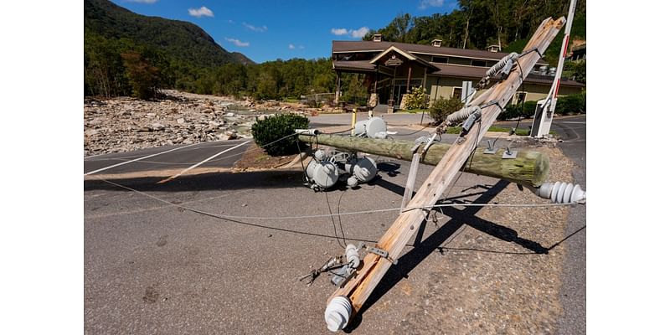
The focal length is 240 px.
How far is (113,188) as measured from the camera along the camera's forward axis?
733cm

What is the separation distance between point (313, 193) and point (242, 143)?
9.41 metres

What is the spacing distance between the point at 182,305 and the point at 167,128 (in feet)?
68.1

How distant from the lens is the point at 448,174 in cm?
335

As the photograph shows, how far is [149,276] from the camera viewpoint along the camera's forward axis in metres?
3.75

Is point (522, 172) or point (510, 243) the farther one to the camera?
point (510, 243)

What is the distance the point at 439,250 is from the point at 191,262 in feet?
13.7

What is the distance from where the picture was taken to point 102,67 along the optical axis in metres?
39.1

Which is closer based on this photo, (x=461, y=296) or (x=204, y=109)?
(x=461, y=296)

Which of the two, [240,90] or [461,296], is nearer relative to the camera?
[461,296]

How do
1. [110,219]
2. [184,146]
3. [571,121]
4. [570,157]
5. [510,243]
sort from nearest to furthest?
[510,243] → [110,219] → [570,157] → [184,146] → [571,121]

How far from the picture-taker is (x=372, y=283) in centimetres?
296

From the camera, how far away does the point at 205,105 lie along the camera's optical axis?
39250 mm

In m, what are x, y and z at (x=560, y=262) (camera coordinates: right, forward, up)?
(3.52, 3.81, -1.48)

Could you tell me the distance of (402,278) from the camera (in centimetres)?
362

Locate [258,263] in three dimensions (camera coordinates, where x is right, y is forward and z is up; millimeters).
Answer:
(-1254, 4008, -1570)

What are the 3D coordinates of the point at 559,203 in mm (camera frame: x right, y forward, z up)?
(2630, 2863, -416)

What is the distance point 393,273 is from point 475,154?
2.19 m

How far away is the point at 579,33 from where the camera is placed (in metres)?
46.5

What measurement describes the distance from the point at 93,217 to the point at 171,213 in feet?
5.55

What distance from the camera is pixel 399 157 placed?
5.00 meters

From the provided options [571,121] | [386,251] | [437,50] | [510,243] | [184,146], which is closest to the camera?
[386,251]

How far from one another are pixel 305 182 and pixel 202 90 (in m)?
79.2
